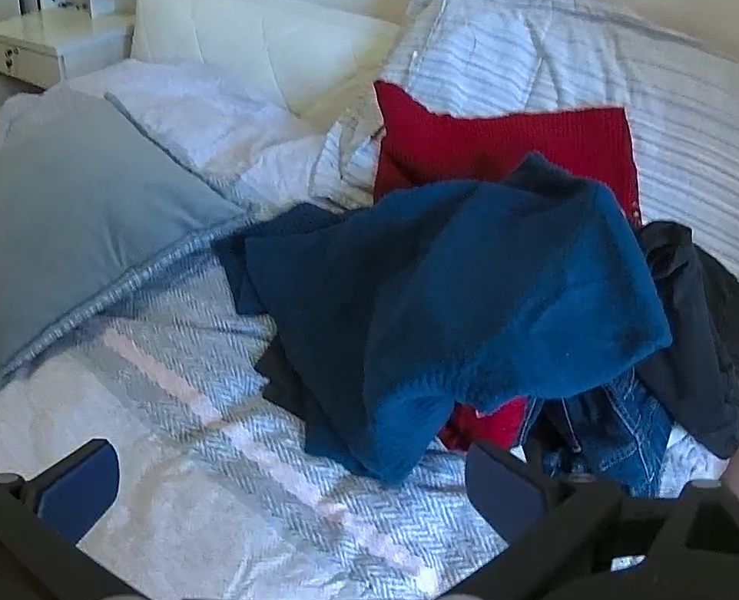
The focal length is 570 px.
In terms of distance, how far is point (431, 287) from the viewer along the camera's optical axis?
53.7 centimetres

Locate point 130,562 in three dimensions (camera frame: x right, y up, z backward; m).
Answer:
(-0.206, -0.233, -0.438)

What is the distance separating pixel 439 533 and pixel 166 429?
0.297 m

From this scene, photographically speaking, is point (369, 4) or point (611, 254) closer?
point (611, 254)

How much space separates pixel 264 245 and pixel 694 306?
1.675 ft

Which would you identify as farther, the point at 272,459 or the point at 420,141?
the point at 420,141

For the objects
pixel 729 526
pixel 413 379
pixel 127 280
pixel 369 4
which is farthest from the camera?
pixel 369 4

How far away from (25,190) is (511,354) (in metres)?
0.603

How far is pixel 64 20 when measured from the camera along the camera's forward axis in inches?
55.33

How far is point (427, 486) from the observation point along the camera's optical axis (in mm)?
547

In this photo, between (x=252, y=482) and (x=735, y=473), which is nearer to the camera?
(x=252, y=482)

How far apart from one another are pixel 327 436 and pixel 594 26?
70.2 cm

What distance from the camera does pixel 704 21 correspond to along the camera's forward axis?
704 mm

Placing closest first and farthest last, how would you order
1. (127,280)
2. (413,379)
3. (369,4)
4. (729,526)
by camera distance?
(729,526) → (413,379) → (127,280) → (369,4)

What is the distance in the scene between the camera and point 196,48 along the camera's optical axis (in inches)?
39.54

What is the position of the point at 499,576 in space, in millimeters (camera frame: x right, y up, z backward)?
(18, -37, -70)

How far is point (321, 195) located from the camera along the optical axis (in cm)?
76.8

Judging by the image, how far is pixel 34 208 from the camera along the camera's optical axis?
0.617 m

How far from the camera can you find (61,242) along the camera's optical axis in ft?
2.000

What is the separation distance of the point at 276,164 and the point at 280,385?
1.063 feet

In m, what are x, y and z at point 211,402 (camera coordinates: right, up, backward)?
(-0.169, -0.111, -0.596)

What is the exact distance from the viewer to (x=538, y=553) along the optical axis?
7.5 centimetres

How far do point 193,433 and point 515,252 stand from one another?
36.8cm
